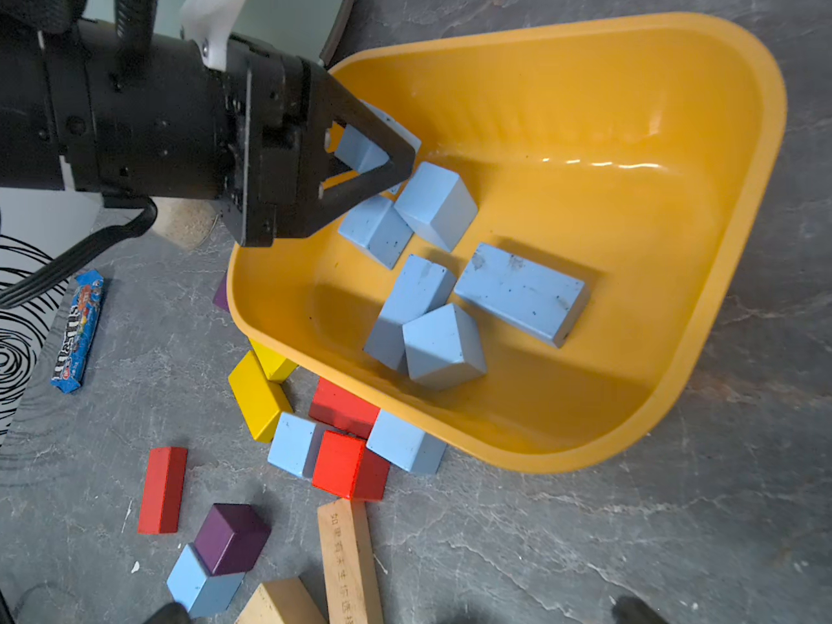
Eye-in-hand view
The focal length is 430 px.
Suppose each object is pasted where the other one was. Is the blue cube at (437,209) now to the left or right of the yellow block at (261,398)? left
After a 180-degree roll of the camera about its lens axis, is the blue cube at (437,209) pictured to the left or right of the yellow block at (261,398)? left
To move the yellow plastic tub at (606,129) toward the middle of the image, do I slide it left or right? left
If you slide a sheet of paper up over the printed photo from its bottom edge, which of the blue cube at (437,209) or the yellow block at (261,398) gets hidden first? the yellow block
